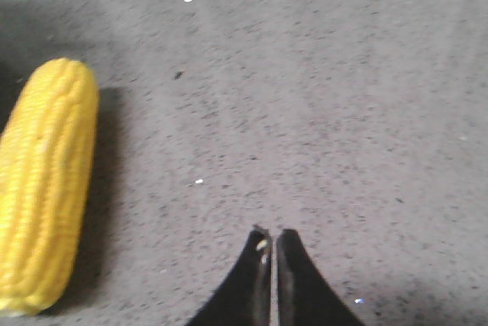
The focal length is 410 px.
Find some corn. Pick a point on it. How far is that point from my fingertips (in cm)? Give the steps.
Where the fingertips would meet: pixel (276, 258), depth ≈ 11.7 cm
Corn: pixel (49, 133), depth ≈ 22.3 cm
Forward = object depth - fingertip depth = 22.3 - 11.7 = 10.6 cm
Right of the fingertips ≈ -12.1 cm
Down from the fingertips ≈ -3.8 cm
Distance = sqrt(forward^2 + right^2 + down^2) = sqrt(10.6^2 + (-12.1)^2 + (-3.8)^2) = 16.5 cm
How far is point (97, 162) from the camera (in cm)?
26.3
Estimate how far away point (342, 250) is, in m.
0.220
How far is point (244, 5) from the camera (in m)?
0.354
